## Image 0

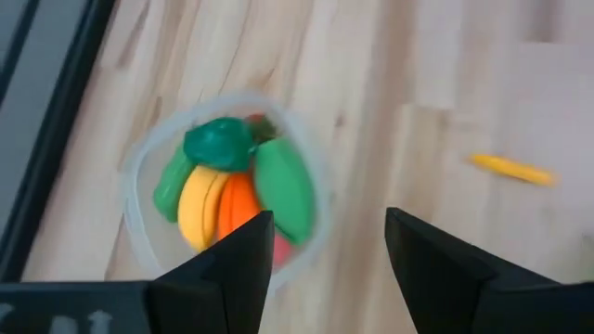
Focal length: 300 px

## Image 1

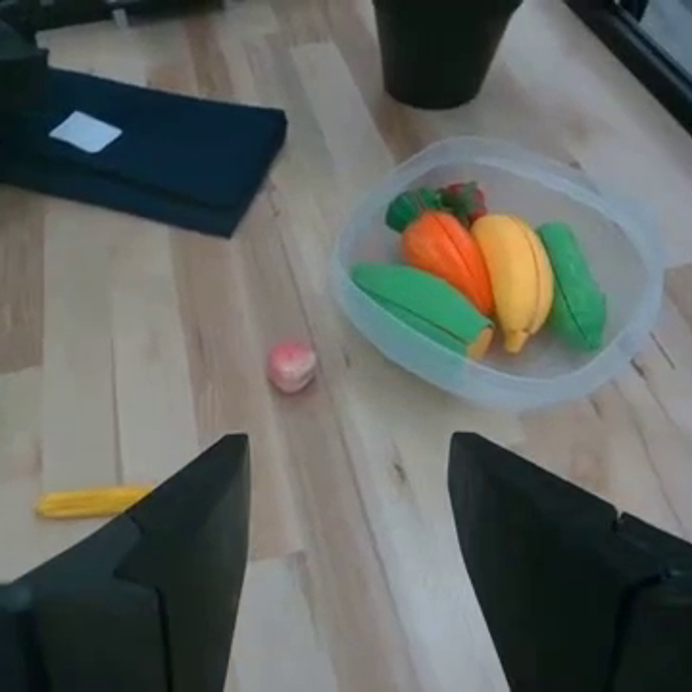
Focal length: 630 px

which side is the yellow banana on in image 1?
Right
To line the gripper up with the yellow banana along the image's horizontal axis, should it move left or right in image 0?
Left
